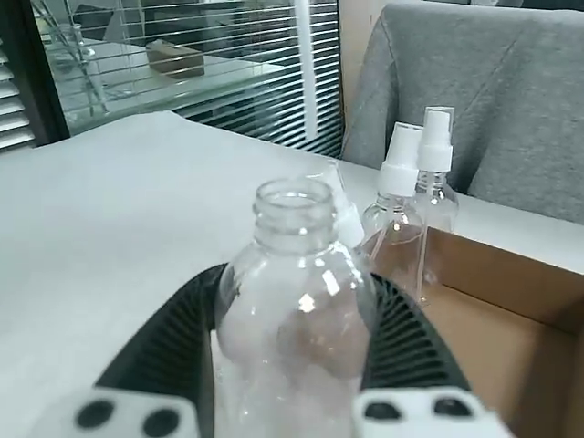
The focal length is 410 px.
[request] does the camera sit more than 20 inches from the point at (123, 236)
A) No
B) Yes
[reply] A)
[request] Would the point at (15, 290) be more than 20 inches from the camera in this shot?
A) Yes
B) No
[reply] B)
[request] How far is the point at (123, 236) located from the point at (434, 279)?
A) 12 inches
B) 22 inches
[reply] A)
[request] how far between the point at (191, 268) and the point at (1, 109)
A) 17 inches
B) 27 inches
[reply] A)
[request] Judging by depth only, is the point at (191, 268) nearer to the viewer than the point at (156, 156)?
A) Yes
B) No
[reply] A)
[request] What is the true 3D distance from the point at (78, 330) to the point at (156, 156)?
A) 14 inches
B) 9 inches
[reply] A)
